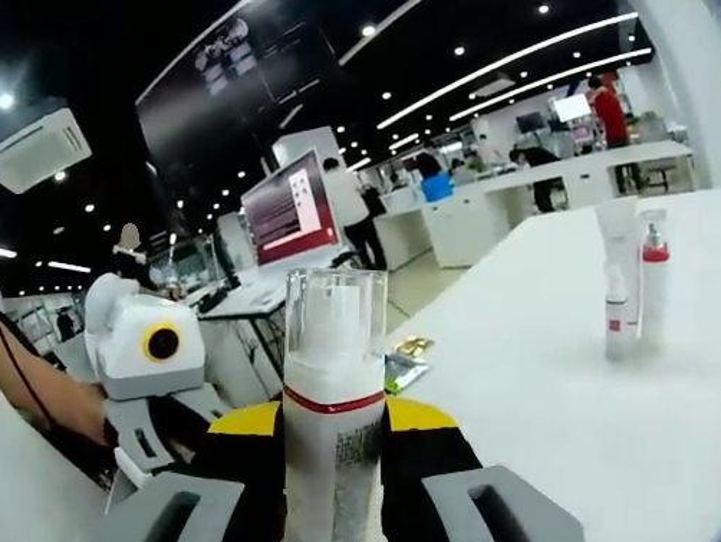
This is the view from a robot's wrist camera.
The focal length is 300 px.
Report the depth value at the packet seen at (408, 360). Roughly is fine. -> 494 mm
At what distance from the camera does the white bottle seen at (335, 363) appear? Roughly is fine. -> 86 mm
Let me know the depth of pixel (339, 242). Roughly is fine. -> 647 mm
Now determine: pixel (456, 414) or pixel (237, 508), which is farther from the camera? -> Pixel (456, 414)
